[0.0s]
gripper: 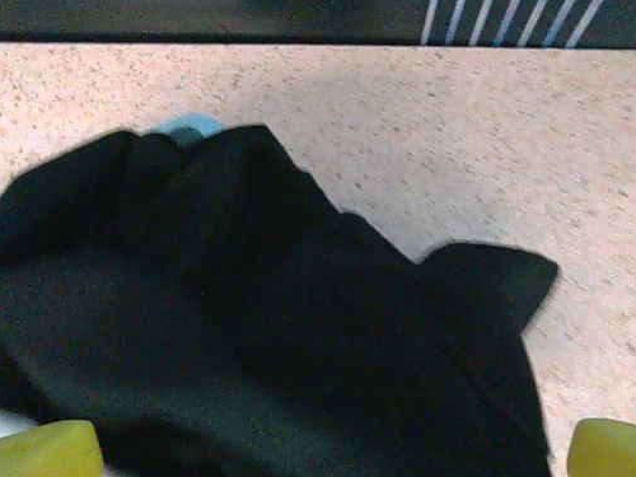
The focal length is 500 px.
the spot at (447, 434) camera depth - 0.130 m
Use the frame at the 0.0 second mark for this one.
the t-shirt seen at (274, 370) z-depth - 0.124 m
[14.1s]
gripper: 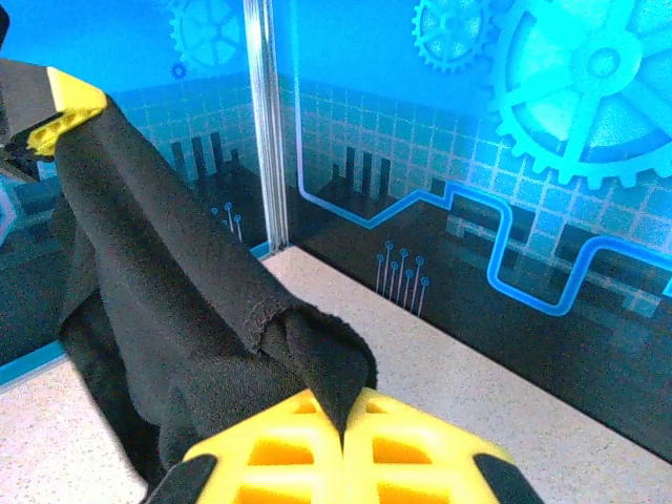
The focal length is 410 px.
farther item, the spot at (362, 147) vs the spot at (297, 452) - the spot at (362, 147)
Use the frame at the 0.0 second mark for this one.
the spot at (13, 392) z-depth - 0.153 m
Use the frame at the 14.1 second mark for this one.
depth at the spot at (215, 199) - 0.905 m
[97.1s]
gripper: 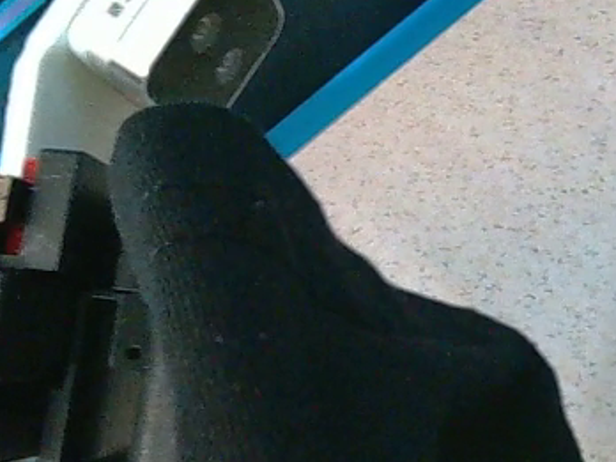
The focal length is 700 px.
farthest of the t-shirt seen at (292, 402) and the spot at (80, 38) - the spot at (80, 38)
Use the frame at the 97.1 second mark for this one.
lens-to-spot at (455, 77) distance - 0.532 m
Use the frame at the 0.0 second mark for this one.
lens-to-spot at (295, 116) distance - 0.353 m
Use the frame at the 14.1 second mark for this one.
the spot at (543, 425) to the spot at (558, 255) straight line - 0.263 m
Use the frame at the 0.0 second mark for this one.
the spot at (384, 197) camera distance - 0.329 m
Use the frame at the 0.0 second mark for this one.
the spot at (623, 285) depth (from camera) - 0.305 m
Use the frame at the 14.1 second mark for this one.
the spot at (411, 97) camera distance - 0.649 m
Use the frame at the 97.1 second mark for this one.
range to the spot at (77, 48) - 0.156 m
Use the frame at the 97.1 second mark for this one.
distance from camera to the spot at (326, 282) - 0.078 m
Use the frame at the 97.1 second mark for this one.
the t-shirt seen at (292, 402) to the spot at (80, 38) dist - 0.118 m
